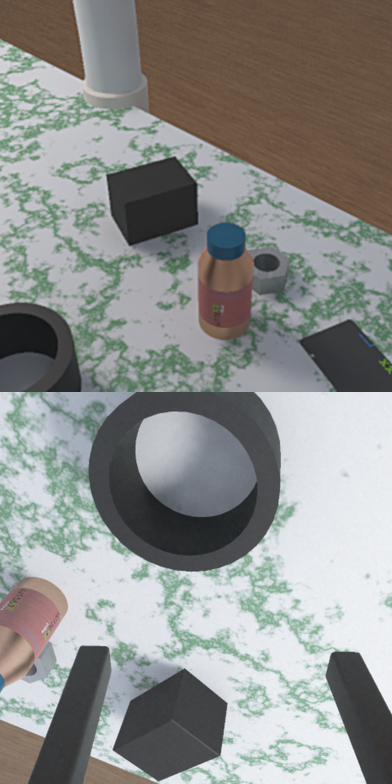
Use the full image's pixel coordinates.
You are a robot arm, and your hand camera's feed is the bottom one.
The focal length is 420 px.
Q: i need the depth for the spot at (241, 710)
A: The z-distance from the camera to the spot at (241, 710) is 14.9 in.
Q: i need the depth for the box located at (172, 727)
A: The z-distance from the camera to the box located at (172, 727) is 12.6 in.
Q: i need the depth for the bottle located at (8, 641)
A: The z-distance from the camera to the bottle located at (8, 641) is 10.8 in.
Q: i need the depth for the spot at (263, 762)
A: The z-distance from the camera to the spot at (263, 762) is 16.5 in.
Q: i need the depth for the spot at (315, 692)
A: The z-distance from the camera to the spot at (315, 692) is 13.7 in.
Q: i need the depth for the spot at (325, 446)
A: The z-distance from the camera to the spot at (325, 446) is 9.2 in.
